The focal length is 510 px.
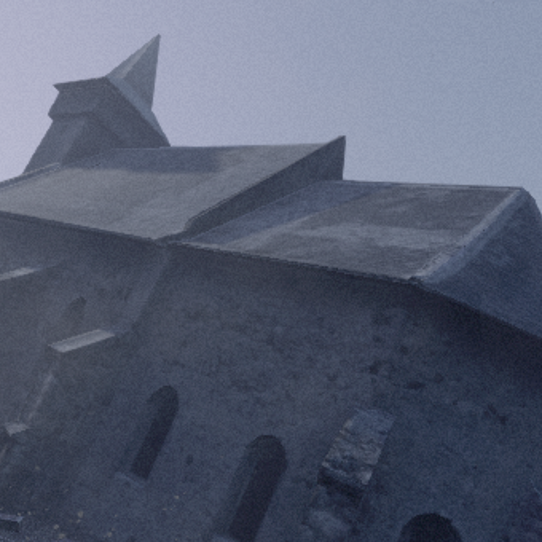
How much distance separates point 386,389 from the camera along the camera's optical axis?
27.1 feet

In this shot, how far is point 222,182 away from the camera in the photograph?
15.7 metres

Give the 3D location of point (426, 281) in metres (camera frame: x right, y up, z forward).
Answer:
(2.55, -0.22, 8.52)

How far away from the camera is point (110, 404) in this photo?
11.3 meters

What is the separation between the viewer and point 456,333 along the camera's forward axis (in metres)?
8.63

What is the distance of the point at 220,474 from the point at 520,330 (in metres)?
5.63

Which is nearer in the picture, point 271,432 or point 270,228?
point 271,432

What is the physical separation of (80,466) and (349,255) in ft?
24.5

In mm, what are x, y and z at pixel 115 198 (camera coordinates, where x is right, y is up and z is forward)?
(-4942, 2206, 16518)

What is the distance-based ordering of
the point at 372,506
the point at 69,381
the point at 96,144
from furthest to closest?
1. the point at 96,144
2. the point at 69,381
3. the point at 372,506

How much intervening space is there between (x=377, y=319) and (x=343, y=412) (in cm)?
171

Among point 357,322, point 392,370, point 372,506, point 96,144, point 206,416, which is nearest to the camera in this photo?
point 372,506

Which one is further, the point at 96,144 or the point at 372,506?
the point at 96,144

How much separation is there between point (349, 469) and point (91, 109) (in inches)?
847

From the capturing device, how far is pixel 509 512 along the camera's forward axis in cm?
790

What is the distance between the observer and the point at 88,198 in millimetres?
17178

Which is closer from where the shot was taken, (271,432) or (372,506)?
(372,506)

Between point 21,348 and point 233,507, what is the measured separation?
8103 millimetres

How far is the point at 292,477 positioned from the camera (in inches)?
323

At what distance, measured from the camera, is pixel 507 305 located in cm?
900

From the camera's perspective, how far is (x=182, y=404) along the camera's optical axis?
33.5ft

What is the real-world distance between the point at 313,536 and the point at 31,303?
10808 mm

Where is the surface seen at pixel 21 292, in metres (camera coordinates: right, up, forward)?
(-6.85, -0.64, 13.86)
